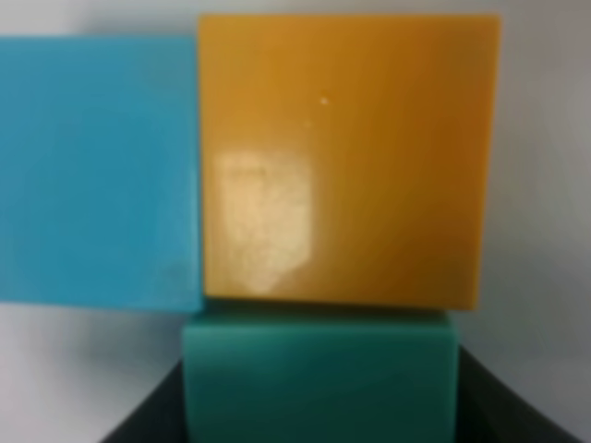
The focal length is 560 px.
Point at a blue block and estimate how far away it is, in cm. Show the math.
Location: (96, 171)
Opposite edges: (100, 38), (100, 306)
Apparent size = 306 - 38 = 268 px
True size ≈ 3.8 cm
Distance from the camera = focal length · true size / apparent size = 560 · 3.8 / 268 = 7.9 cm
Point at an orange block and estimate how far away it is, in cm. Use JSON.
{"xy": [342, 158], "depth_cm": 7.6}
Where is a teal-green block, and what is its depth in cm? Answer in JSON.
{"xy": [319, 375], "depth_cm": 8.3}
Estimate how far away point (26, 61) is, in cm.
8.0
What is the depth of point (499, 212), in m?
0.110
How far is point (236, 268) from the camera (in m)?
0.080
